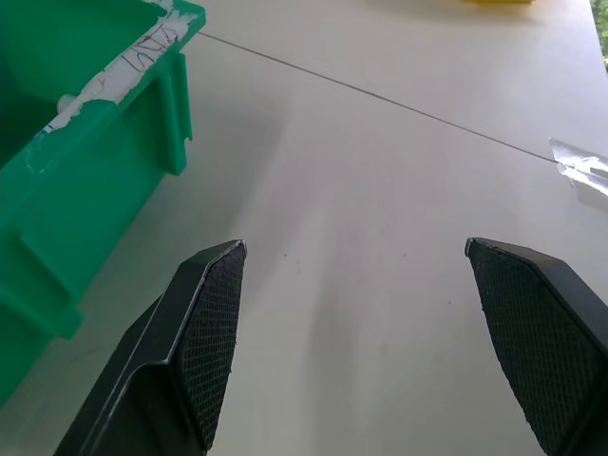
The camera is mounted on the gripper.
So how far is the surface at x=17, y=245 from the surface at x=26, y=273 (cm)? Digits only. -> 1.0
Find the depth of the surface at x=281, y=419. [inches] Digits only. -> 5.4
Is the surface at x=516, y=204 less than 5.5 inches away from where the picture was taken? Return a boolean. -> False
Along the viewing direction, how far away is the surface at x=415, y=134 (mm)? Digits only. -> 247
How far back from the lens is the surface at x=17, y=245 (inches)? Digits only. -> 3.9
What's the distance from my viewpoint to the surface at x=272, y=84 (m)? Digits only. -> 0.249
